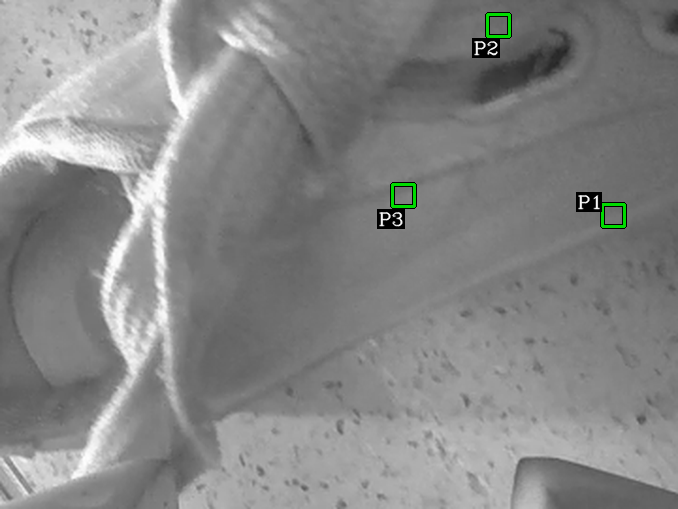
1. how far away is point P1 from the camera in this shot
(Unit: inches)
4.9 inches or so.
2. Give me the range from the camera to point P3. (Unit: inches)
Point P3 sits about 4.5 inches away.
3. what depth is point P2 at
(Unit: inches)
Roughly 4.0 inches.
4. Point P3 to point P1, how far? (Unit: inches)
Straight line: 1.5 inches.
